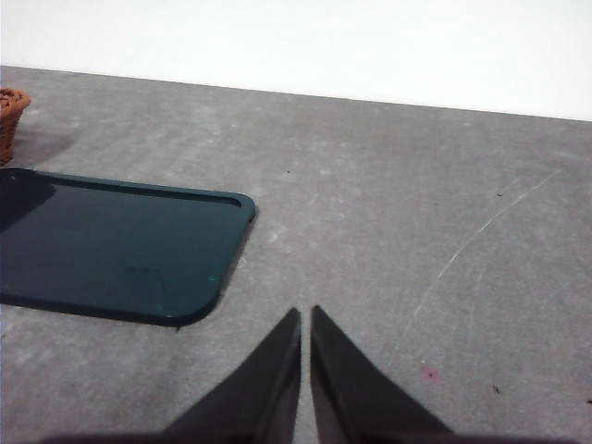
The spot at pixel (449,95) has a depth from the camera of 67 centimeters.
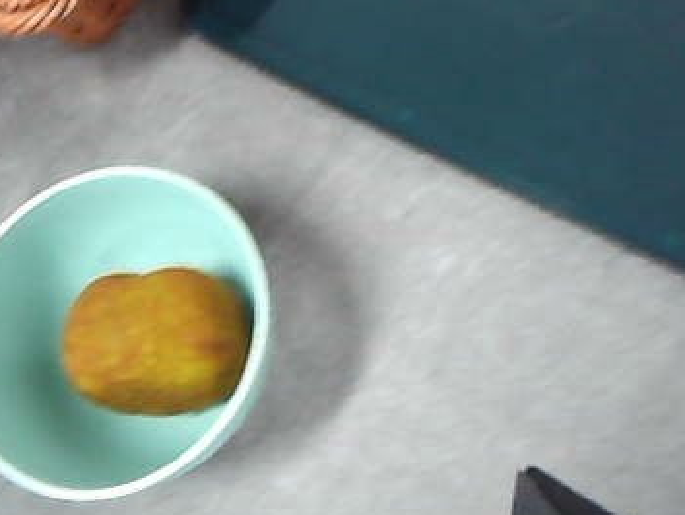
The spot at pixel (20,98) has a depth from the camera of 41 centimeters.
